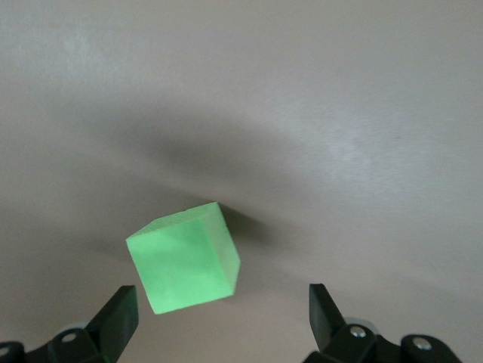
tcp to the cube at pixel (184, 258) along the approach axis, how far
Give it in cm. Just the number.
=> 3.4
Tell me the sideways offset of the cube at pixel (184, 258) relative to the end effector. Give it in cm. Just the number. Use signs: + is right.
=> -2.8
